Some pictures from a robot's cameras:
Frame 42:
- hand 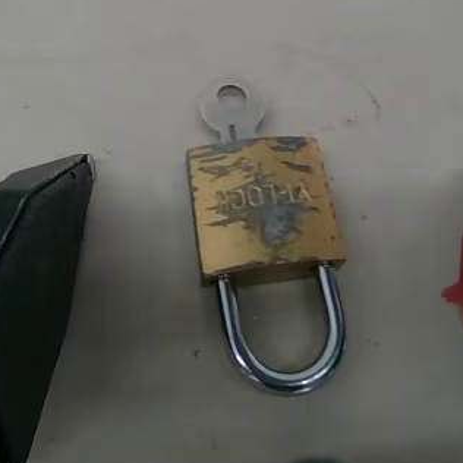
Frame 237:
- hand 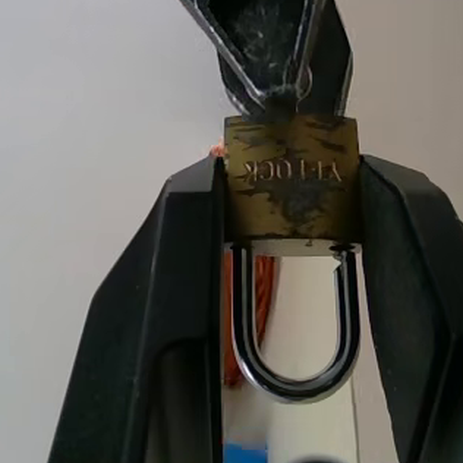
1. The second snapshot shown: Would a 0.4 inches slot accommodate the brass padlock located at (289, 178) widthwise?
No.
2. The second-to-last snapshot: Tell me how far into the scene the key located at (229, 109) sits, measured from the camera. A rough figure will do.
It's 5 inches away.
